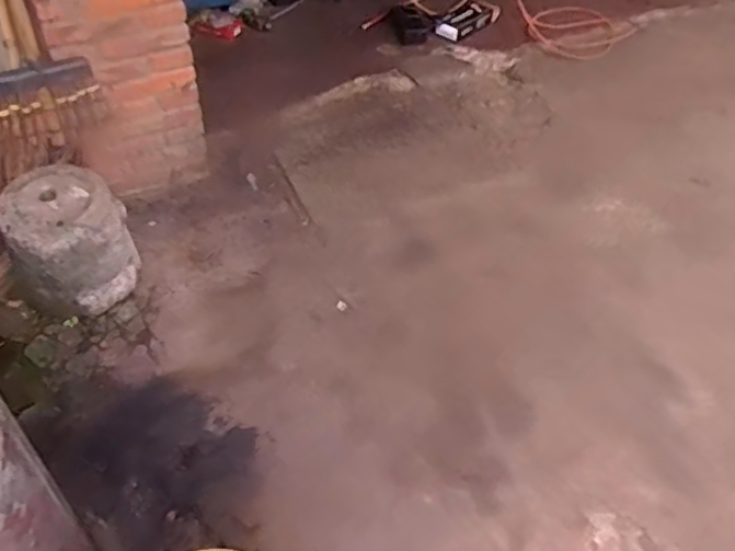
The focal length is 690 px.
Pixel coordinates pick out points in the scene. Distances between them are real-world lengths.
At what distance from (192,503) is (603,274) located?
1.39 metres

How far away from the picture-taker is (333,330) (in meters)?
1.91

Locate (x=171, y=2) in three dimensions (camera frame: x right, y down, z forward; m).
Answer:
(-0.489, -0.680, 1.715)

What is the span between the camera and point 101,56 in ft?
5.81

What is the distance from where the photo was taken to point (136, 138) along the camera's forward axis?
2023 mm

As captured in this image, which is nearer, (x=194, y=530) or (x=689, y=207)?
(x=194, y=530)

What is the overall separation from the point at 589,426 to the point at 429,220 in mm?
801

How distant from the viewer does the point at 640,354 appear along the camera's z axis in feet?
6.60

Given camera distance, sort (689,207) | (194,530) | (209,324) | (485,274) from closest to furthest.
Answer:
1. (194,530)
2. (209,324)
3. (485,274)
4. (689,207)

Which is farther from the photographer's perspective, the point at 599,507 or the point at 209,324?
the point at 209,324

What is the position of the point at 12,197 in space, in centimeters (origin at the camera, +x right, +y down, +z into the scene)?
(-90.0, -19.7, 171.9)

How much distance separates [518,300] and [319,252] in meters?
0.61

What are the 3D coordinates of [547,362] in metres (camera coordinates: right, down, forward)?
(0.498, 0.241, 1.948)

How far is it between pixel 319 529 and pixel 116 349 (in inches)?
28.57

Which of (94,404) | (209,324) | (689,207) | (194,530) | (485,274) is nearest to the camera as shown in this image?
(194,530)

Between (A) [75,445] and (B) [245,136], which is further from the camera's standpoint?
(B) [245,136]

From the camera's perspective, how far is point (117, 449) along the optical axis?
63.82 inches

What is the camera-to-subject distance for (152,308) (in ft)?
6.18

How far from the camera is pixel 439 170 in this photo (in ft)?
7.76

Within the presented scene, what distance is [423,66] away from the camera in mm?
2679

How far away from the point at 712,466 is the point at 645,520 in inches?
9.56

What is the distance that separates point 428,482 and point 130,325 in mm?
890

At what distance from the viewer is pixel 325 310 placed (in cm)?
194.3
